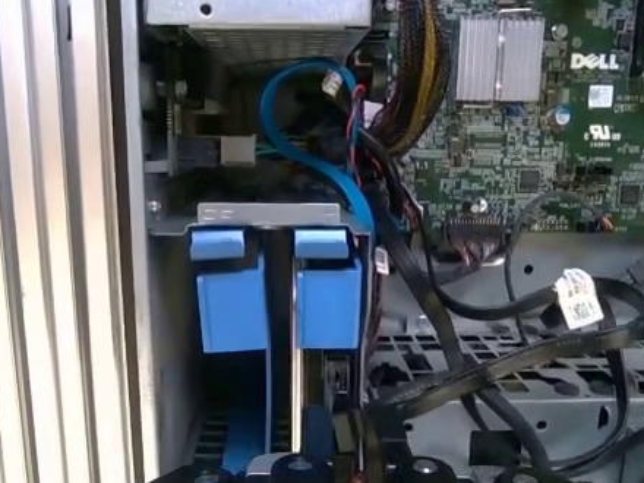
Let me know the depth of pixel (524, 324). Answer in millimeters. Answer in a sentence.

Pixel (524, 324) lies at roughly 341 mm from the camera.

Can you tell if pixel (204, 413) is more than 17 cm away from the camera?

yes

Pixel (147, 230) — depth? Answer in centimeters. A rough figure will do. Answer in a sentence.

The camera sees pixel (147, 230) at a depth of 17 cm.

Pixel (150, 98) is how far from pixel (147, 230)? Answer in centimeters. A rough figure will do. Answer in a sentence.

From pixel (147, 230) to pixel (150, 98) it is 4 cm.

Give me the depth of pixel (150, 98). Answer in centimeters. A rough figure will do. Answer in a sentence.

From where the picture was taken, pixel (150, 98) is about 17 cm away.

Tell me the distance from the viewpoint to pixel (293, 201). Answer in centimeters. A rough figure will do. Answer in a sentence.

Looking through the camera, pixel (293, 201) is about 19 cm away.

